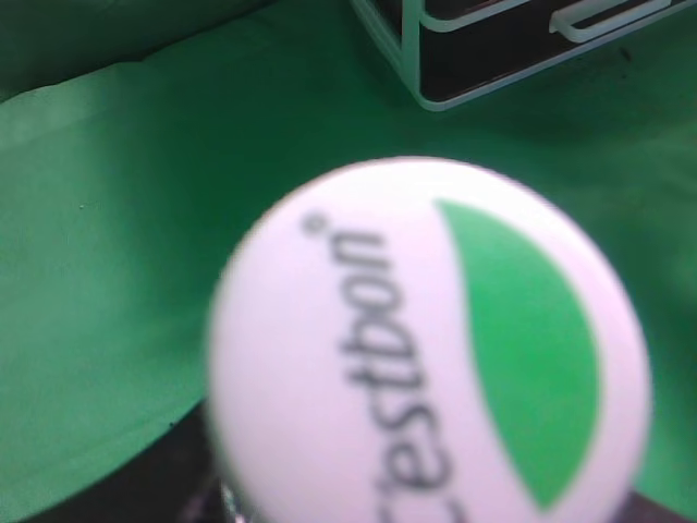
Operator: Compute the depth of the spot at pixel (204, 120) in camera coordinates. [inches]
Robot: 21.3 inches.
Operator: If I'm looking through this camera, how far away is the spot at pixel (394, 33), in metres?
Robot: 0.521 metres.
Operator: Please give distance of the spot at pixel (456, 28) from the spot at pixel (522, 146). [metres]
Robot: 0.121 metres.
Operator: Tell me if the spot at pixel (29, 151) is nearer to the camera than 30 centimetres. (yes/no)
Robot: No.
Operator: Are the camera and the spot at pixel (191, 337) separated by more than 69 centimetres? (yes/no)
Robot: No.
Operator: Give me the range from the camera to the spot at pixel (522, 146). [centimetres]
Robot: 48.5 centimetres.
